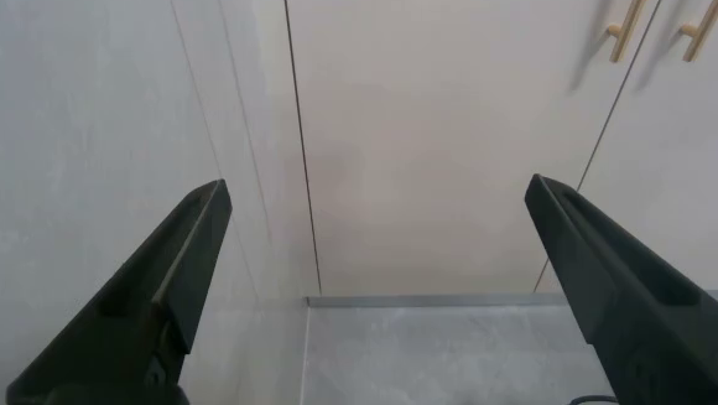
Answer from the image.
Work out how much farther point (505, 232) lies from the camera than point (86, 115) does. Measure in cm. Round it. 50cm
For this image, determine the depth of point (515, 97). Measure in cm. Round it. 50cm
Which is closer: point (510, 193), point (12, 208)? point (12, 208)
